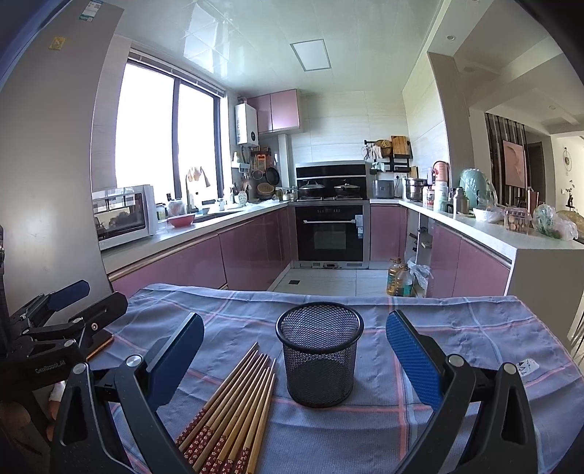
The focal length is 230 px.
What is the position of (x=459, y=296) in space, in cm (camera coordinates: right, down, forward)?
(76.7, 20.2, 81.1)

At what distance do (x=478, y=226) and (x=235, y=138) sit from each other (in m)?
2.586

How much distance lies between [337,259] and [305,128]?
5.997ft

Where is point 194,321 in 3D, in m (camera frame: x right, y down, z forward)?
(-0.047, 0.033, 0.097)

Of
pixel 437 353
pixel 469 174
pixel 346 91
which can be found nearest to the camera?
pixel 437 353

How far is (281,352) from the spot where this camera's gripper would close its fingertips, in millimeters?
225

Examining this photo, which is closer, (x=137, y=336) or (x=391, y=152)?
(x=137, y=336)

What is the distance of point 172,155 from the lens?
1.639 metres

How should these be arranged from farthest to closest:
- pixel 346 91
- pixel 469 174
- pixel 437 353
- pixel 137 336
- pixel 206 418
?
pixel 346 91, pixel 469 174, pixel 137 336, pixel 206 418, pixel 437 353

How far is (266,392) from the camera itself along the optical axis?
0.778 ft

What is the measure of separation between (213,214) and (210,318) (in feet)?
5.151

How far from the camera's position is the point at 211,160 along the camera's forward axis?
7.439 ft

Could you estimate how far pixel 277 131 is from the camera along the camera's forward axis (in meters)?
2.642

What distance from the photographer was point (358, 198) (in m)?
2.396

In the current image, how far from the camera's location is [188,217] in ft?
3.943

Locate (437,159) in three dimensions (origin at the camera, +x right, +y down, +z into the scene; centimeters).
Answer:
(133.8, -86.2, 162.9)

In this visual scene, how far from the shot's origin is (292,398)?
0.233 metres

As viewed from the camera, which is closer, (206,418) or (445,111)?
(206,418)

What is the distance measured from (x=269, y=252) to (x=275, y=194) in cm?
115.1

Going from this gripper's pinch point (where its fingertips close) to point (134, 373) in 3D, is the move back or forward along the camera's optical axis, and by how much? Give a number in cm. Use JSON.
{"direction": "back", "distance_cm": 7.4}

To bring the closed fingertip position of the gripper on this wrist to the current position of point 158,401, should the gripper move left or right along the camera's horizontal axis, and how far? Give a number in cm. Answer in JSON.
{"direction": "left", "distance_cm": 5.0}

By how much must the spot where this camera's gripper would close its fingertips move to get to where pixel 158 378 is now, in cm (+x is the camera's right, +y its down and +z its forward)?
(-5.1, 1.0, -6.8)

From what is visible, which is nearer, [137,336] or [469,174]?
[137,336]

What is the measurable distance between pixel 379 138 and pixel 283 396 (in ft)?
10.078

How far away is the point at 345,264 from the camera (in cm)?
255.6

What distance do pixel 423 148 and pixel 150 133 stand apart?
2643 mm

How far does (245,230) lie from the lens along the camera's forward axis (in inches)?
63.06
